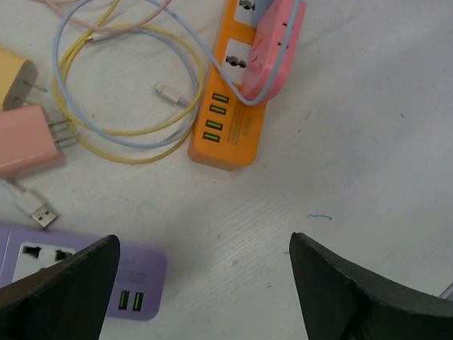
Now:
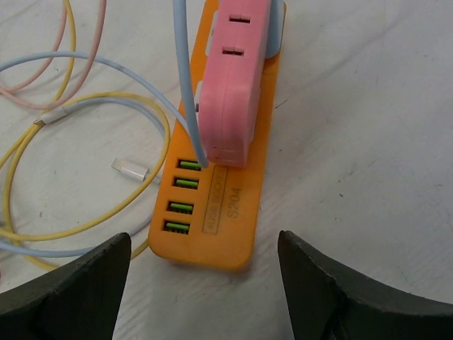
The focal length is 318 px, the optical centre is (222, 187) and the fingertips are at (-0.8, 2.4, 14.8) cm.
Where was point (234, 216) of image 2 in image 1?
[247, 135]
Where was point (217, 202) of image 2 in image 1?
[237, 125]
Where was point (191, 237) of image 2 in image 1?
[220, 145]
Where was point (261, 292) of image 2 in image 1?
[249, 183]
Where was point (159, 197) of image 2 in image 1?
[201, 116]
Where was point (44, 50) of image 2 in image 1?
out of view
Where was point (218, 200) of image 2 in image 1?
[238, 123]
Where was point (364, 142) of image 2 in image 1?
[318, 99]
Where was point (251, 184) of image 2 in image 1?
[257, 116]
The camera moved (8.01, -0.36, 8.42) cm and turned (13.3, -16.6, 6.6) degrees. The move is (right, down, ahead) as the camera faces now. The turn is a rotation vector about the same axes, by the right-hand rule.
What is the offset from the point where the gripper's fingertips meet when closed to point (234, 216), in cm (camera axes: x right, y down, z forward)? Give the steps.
In image 1: (247, 135)
Lens distortion: small
Corrected for the turn = (247, 135) rotated by (-13.3, 16.6, -6.6) degrees = (342, 200)
Shift in x = 342 - 234 = 108 px
Pixels from centre = 342 - 222 = 120 px
Depth = (focal length × move right - pixels from centre × move ahead) / shift = (318 × 8.01 - 120 × 8.42) / 108 = (2547.18 - 1010.4) / 108 = 1536.78 / 108 = 14.2 cm
Right of the camera = (x - centre x) × depth / focal length = (234 - 222) × 14.2 / 318 = 0.5 cm
Down from the camera = (y - centre y) × depth / focal length = (216 - 187) × 14.2 / 318 = 1.3 cm
From the fingertips = (right, down, depth) - fingertips = (0.5, 1.3, 14.2) - (-0.8, 2.4, 14.8) = (1.3, -1.1, -0.6) cm
Between the fingers? maybe
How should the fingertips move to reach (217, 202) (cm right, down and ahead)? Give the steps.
In image 1: (237, 125)
Lens distortion: small
Corrected for the turn = (237, 125) rotated by (-13.3, 16.6, -6.6) degrees = (329, 192)
Shift in x = 329 - 217 = 112 px
Pixels from centre = 329 - 222 = 107 px
Depth = (focal length × move right - pixels from centre × move ahead) / shift = (318 × 8.01 - 107 × 8.42) / 112 = (2547.18 - 900.94) / 112 = 1646.24 / 112 = 14.7 cm
Right of the camera = (x - centre x) × depth / focal length = (217 - 222) × 14.7 / 318 = -0.2 cm
Down from the camera = (y - centre y) × depth / focal length = (202 - 187) × 14.7 / 318 = 0.7 cm
From the fingertips = (right, down, depth) - fingertips = (-0.2, 0.7, 14.7) - (-0.8, 2.4, 14.8) = (0.6, -1.7, -0.1) cm
Between the fingers? maybe
